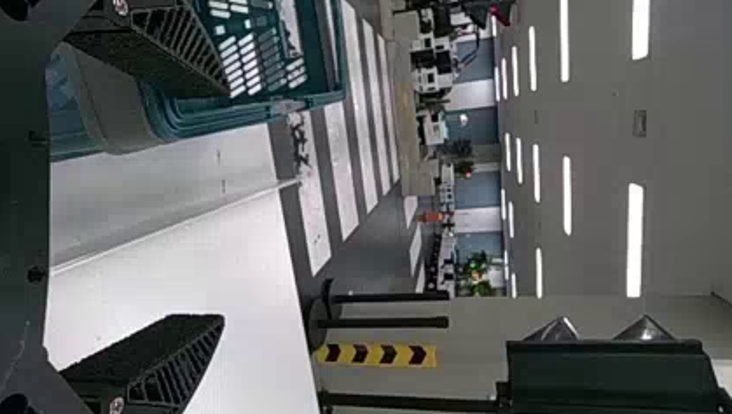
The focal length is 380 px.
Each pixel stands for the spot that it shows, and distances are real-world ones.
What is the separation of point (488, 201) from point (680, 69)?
915.4 cm

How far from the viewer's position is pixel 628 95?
144.64 inches

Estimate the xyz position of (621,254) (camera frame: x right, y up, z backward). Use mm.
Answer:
(2777, -515, -4085)

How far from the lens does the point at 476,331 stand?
2549mm

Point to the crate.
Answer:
(234, 114)

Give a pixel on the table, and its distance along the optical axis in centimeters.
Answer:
[215,269], 43.7 centimeters

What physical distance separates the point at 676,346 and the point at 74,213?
190.0 centimetres

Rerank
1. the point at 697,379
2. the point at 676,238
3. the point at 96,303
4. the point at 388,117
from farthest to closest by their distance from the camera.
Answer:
1. the point at 388,117
2. the point at 676,238
3. the point at 697,379
4. the point at 96,303

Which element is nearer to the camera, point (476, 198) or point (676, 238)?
point (676, 238)

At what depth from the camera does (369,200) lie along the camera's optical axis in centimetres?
425.3

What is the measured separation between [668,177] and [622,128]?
3.211 feet

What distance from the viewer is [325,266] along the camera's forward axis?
285.7cm

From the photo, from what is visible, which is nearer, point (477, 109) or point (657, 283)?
point (657, 283)

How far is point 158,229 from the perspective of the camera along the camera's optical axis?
31.3cm

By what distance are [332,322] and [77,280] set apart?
229.6 centimetres

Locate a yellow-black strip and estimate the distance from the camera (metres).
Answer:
(376, 353), 2.435 metres

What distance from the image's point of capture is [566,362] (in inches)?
59.57

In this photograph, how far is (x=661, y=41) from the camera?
304.8cm

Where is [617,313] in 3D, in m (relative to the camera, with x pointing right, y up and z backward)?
(1.703, -0.723, -2.539)

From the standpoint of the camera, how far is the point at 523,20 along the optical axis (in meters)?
8.232
